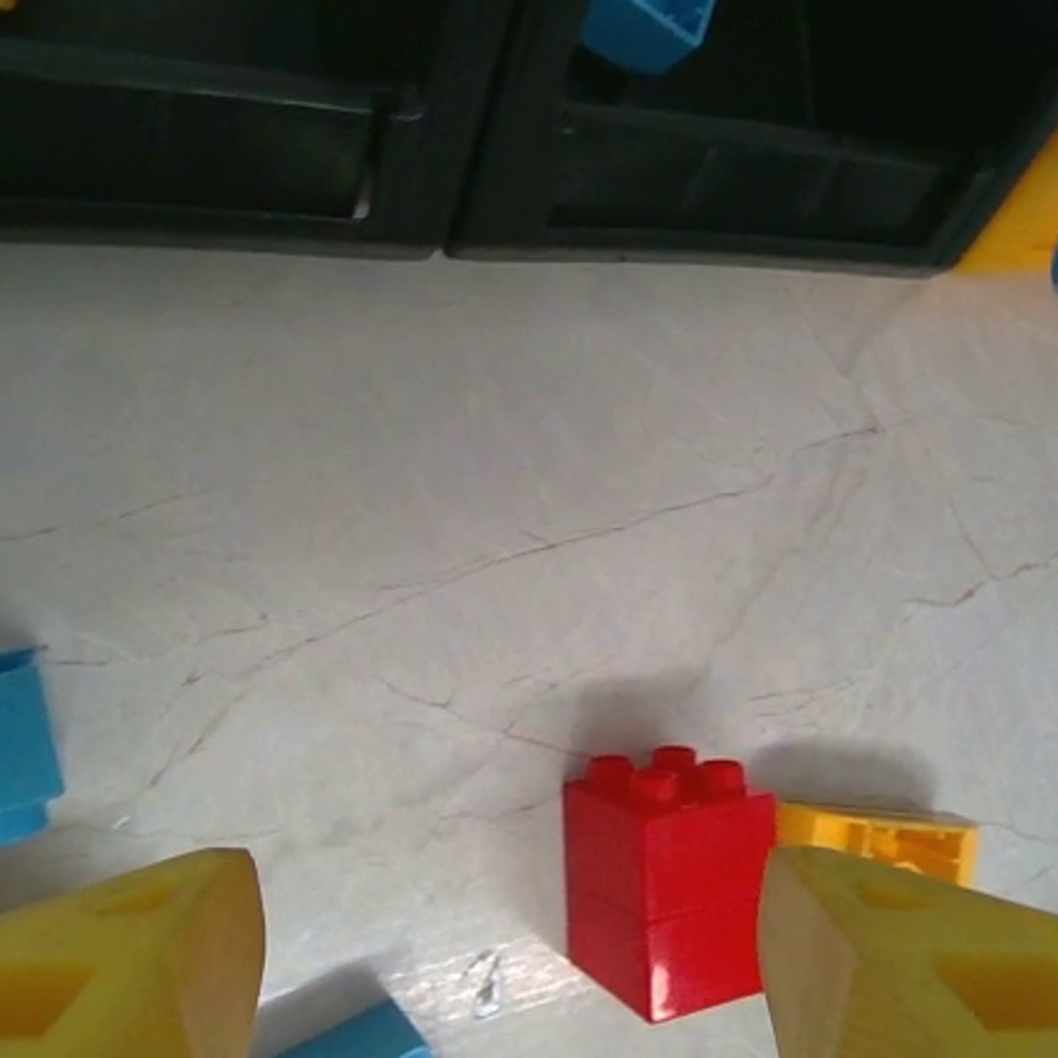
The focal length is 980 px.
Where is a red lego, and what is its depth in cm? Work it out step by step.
Position in the image: (660, 878)
Edges: (670, 747), (670, 1019)
Span in pixels = 1019 - 747 = 272 px
Real span ≈ 5.2 cm
Distance = focal length * real span / span in pixels = 980 * 5.2 / 272 = 18.7 cm
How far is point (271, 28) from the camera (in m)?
0.179
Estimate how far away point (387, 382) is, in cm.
19.1
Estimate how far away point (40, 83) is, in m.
0.126
